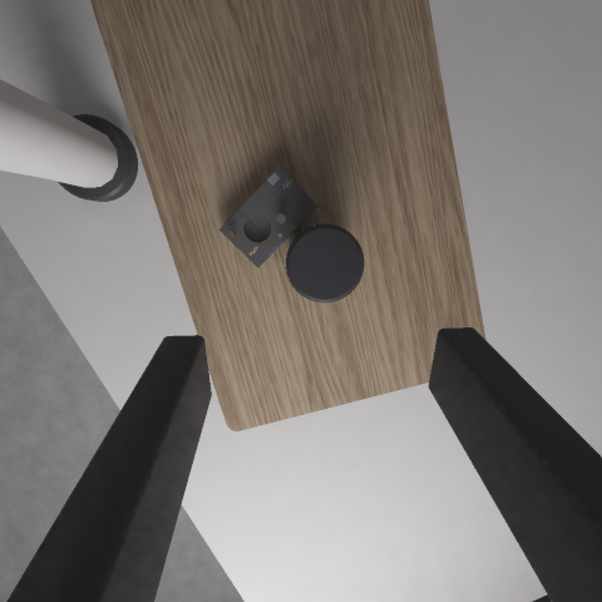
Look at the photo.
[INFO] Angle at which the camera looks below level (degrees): 80
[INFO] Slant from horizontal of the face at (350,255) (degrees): 0
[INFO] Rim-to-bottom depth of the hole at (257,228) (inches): 0.3
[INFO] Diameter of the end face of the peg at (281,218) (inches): 0.4
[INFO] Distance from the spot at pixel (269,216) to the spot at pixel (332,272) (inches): 4.7
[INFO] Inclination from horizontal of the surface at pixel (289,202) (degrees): 0
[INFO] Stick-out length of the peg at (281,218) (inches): 0.5
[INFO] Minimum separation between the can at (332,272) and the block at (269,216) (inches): 0.2
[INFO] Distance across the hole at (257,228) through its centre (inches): 1.2
